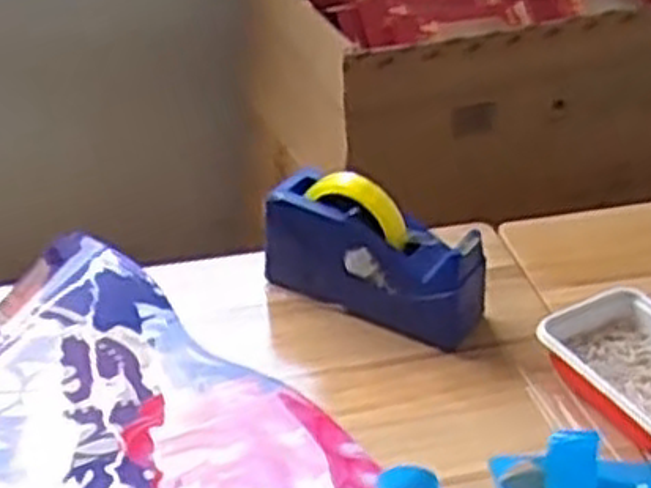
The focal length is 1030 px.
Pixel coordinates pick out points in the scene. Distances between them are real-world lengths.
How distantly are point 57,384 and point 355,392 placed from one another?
0.816 feet

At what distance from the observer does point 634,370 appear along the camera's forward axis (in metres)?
0.878

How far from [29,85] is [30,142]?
0.091 meters

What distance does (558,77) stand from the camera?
1.343 metres

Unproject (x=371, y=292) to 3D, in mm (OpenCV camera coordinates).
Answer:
(42, 44, 927)

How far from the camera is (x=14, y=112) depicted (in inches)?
66.87

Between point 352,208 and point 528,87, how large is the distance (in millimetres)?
485

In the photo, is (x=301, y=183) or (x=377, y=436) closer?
(x=377, y=436)

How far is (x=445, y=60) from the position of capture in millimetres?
1261

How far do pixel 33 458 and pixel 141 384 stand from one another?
0.356 feet

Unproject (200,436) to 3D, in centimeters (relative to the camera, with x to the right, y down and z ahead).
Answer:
(-9.9, 15.5, 82.4)

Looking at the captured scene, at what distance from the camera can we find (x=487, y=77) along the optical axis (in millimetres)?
1292

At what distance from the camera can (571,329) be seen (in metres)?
0.899

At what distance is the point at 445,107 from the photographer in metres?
1.283

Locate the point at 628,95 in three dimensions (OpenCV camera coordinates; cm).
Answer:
(40.2, -19.7, 135.7)

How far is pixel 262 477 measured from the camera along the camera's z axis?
30.99 inches

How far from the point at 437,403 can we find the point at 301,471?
0.132m

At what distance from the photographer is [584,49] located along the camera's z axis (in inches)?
52.19

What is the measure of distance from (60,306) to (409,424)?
13.29 inches

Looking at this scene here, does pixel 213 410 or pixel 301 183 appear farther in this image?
pixel 301 183
